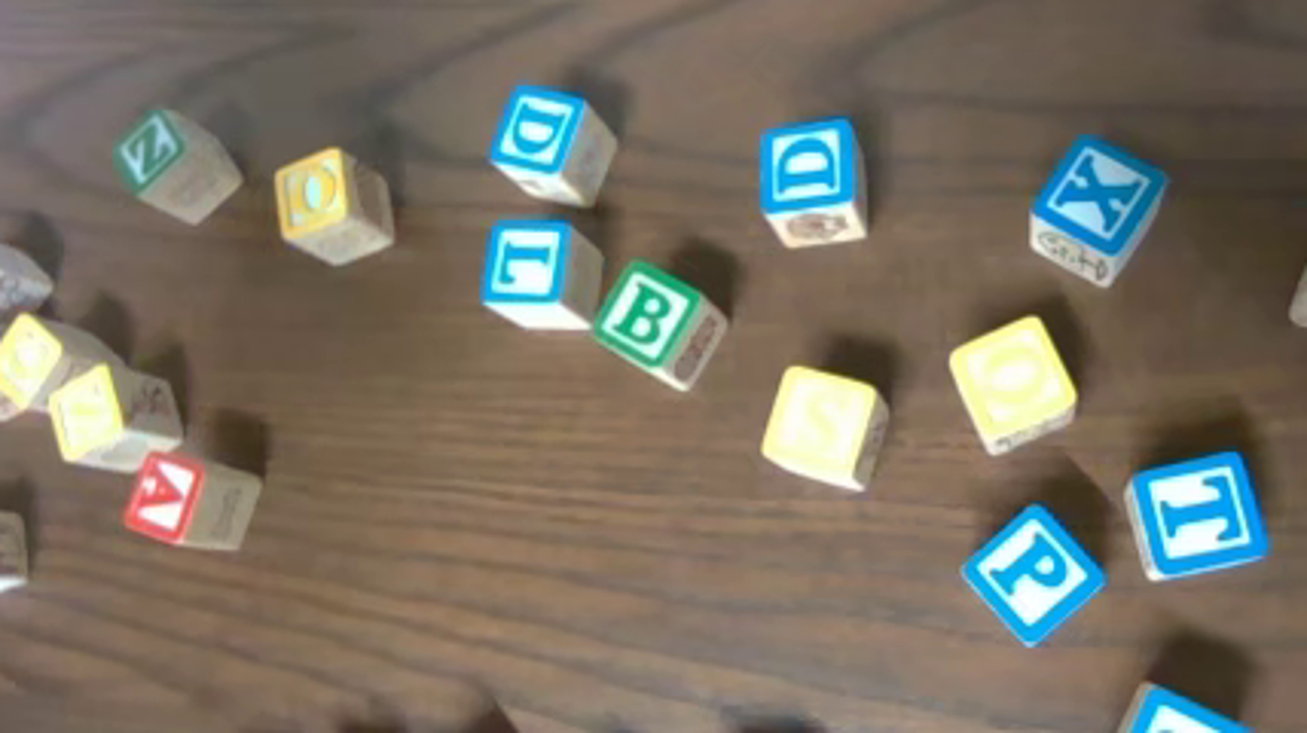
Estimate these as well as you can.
Test: the blue-framed cube at (1030, 572) width greater than 0.05 m? Answer: no
Please report the distance between the lens and the blue-framed cube at (1030, 572). I need it in m. Answer: 0.283
